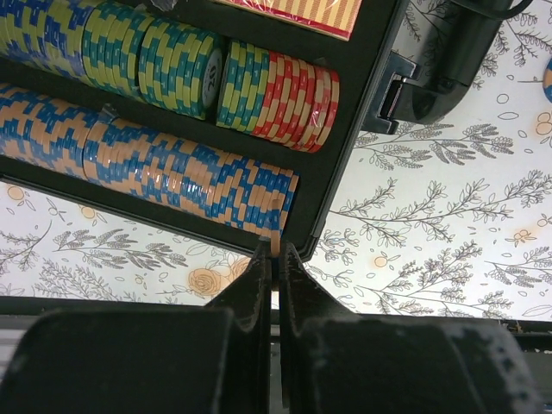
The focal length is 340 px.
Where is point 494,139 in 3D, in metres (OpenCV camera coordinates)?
(0.131, -0.042, 0.206)

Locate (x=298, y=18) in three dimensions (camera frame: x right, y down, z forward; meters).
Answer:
(0.007, -0.077, 0.137)

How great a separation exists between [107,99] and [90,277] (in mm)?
179

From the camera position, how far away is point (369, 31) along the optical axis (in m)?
0.14

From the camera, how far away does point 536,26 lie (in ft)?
0.59

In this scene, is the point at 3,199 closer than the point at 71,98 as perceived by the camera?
No

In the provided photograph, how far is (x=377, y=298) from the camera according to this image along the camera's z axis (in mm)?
261

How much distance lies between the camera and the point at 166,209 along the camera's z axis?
0.616ft

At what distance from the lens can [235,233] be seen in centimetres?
18.9

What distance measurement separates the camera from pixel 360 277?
25.5 centimetres

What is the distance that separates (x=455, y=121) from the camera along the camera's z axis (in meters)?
0.20

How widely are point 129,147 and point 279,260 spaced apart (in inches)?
3.84

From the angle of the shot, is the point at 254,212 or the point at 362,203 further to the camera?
the point at 362,203

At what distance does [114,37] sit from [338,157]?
11.2 cm

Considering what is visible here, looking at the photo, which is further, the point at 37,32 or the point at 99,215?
the point at 99,215

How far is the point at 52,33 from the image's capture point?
14.1 centimetres

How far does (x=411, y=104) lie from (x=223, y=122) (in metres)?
0.09

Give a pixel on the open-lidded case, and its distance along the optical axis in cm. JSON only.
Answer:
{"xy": [345, 121], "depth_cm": 15.9}
